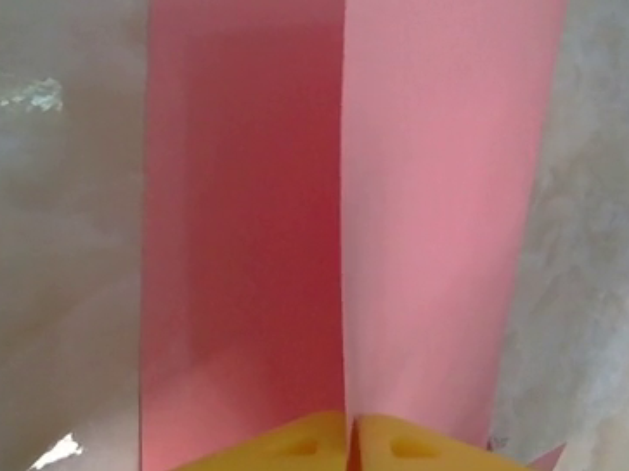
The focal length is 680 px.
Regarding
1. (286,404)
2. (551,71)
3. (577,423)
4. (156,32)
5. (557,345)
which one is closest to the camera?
(156,32)

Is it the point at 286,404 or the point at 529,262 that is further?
the point at 529,262

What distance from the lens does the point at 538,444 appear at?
7.95 inches

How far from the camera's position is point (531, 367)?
0.188 metres

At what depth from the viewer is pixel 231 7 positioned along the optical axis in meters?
0.098

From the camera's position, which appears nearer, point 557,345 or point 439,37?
point 439,37

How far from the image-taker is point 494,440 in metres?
0.183

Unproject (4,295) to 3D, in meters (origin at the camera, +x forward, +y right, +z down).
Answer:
(0.087, -0.038, 0.007)

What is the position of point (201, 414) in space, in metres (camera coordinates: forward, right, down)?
(0.112, -0.018, 0.029)

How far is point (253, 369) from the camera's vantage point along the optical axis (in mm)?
117

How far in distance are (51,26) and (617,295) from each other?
0.194 meters

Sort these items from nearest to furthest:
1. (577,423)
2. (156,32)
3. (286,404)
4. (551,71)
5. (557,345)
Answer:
(156,32) → (286,404) → (551,71) → (557,345) → (577,423)

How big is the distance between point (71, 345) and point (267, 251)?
1.32 inches

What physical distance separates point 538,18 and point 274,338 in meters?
0.093

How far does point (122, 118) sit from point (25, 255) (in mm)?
21

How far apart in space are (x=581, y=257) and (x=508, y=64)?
2.88 inches

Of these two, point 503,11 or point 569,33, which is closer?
point 503,11

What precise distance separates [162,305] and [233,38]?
0.133ft

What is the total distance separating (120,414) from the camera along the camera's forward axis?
0.102 meters

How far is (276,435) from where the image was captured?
0.277 feet

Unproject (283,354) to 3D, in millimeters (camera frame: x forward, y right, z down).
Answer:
(121, -5, 21)

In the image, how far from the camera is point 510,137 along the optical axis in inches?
6.04

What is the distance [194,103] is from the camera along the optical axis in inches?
3.84
